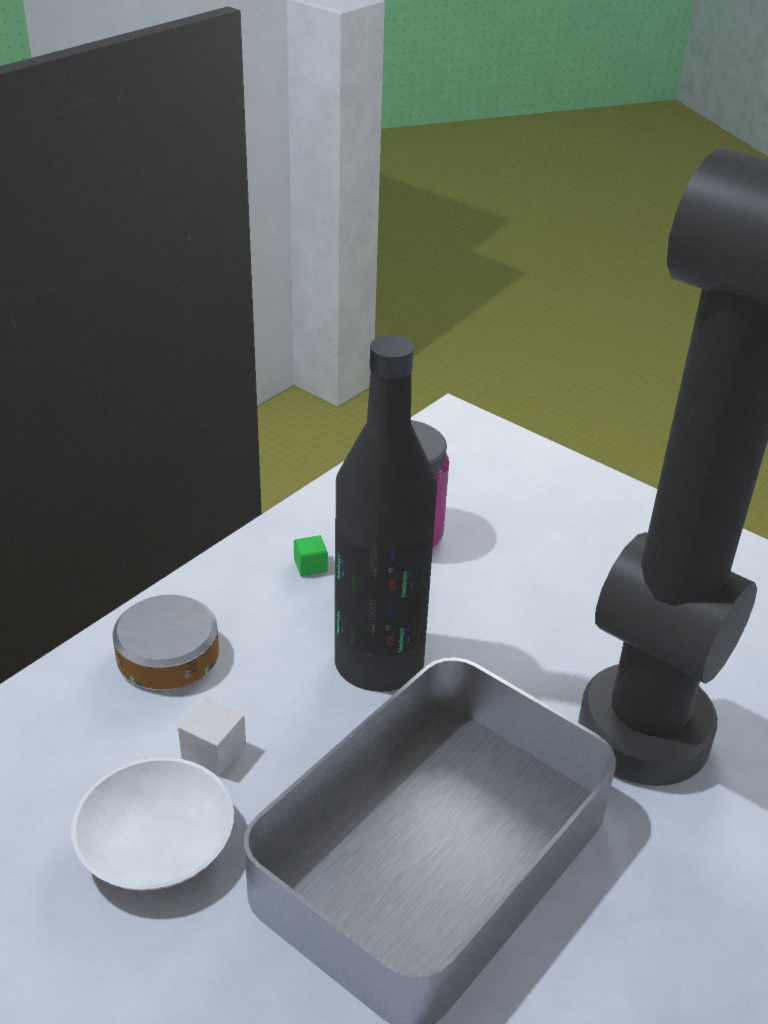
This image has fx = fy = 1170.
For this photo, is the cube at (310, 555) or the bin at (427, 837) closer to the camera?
the bin
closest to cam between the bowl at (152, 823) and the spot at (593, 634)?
the bowl at (152, 823)
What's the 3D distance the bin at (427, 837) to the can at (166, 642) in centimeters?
about 26.4 cm
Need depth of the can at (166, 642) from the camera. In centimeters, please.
about 94.5 cm
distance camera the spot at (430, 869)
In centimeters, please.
about 82.1 cm
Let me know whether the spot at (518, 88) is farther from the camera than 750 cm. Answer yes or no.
no
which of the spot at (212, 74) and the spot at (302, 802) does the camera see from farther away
the spot at (212, 74)
